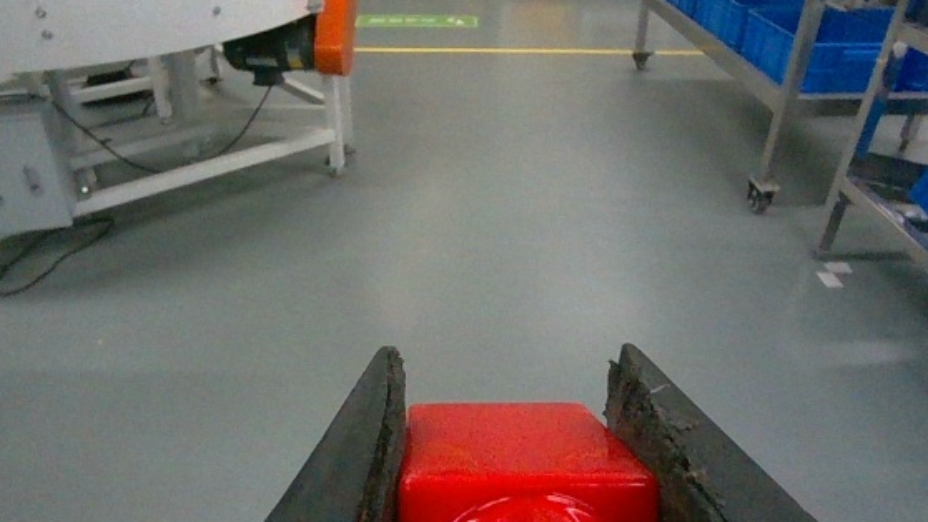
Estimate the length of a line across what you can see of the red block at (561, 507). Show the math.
True span ≈ 3.0 cm
Opposite edges: (399, 507), (656, 507)
Span in the image = 656 - 399 = 257 px
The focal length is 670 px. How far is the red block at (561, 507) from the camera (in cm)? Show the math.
Distance = focal length · true span / span in the image = 670 · 3.0 / 257 = 7.8 cm
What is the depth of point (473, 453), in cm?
8.4
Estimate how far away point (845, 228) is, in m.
2.114
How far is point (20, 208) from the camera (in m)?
1.726
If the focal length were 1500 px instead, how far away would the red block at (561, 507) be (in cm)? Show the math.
Distance = focal length · true span / span in the image = 1500 · 3.0 / 257 = 17.5 cm
